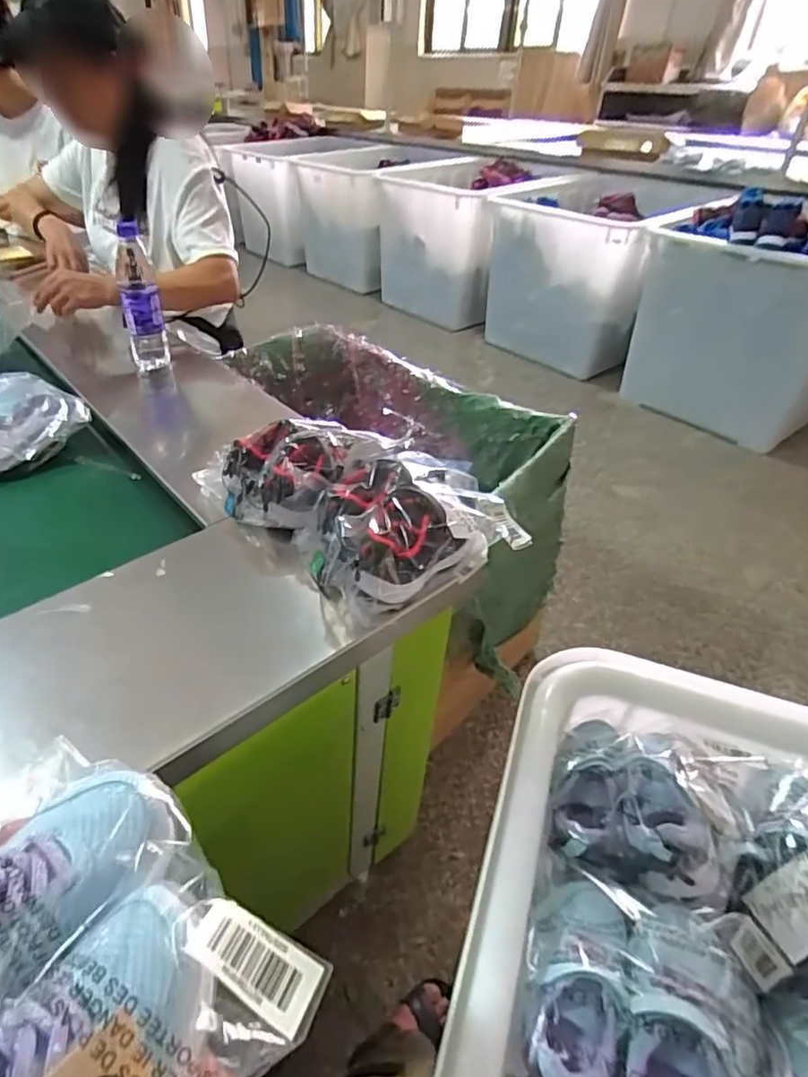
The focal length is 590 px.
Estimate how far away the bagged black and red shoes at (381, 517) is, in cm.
68.1
